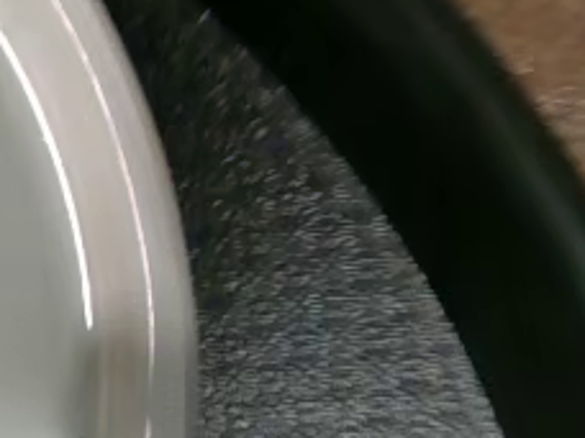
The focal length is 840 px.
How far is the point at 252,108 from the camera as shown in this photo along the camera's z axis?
0.348ft

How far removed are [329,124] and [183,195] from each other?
0.020m

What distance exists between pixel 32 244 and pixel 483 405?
0.063 m

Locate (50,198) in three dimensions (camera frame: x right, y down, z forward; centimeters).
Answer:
(-3.0, -0.2, 10.0)

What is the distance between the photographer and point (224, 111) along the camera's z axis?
0.106m

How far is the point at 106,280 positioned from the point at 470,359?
48mm

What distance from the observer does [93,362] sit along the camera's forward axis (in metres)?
0.104

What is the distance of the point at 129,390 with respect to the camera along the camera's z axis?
4.04 inches

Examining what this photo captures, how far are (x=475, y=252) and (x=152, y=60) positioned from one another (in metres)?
0.045

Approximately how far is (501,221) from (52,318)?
5.4 cm

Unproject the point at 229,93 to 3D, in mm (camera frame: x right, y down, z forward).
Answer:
(-8, -16, 105)

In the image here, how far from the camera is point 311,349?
11.5 centimetres

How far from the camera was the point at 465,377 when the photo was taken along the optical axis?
11.8 centimetres

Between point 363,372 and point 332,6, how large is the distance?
0.162 ft

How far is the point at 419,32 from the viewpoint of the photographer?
9.3cm

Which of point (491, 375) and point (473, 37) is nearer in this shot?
point (473, 37)

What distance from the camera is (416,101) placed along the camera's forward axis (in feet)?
0.317

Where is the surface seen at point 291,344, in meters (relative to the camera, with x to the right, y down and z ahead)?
(-0.001, 0.016, 0.114)

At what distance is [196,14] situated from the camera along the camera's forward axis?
0.101 meters
